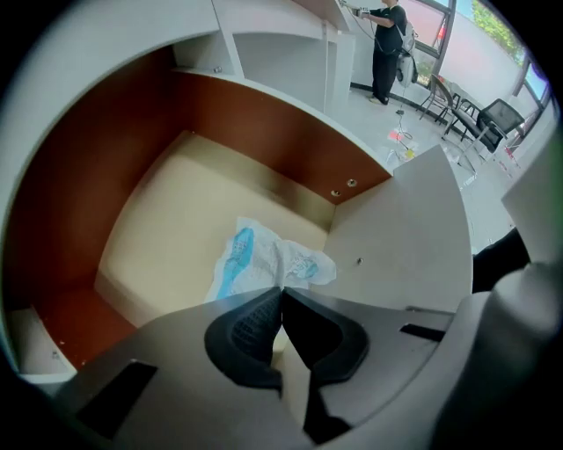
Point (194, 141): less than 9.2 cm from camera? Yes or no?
No.
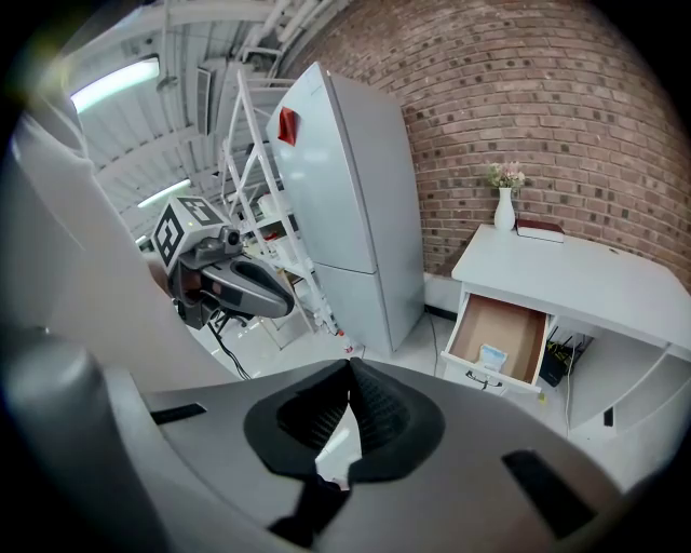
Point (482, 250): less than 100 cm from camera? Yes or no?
Yes.
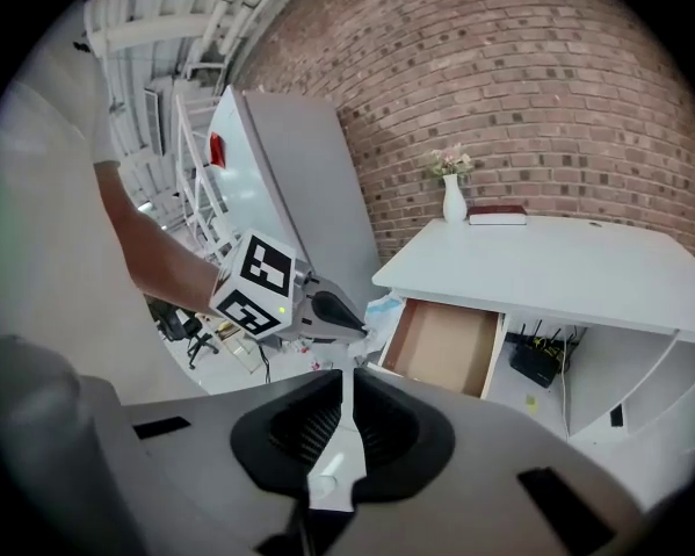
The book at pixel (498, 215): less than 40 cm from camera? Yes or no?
No.
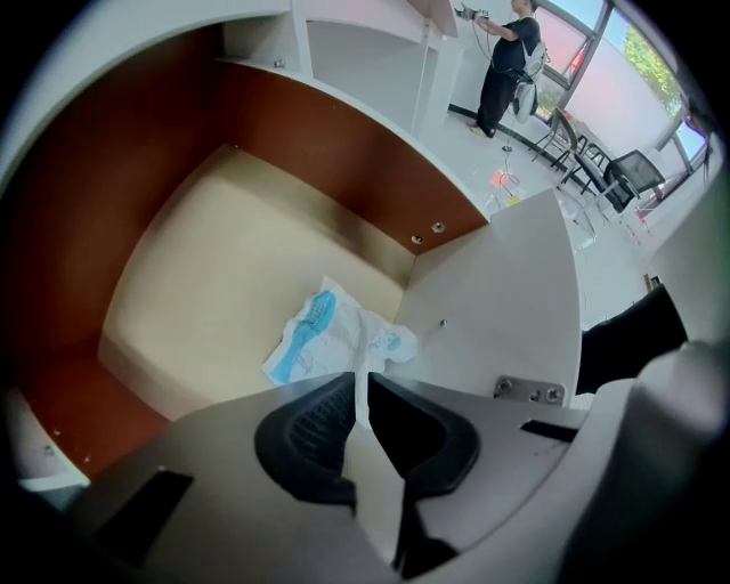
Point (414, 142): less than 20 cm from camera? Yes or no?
Yes.
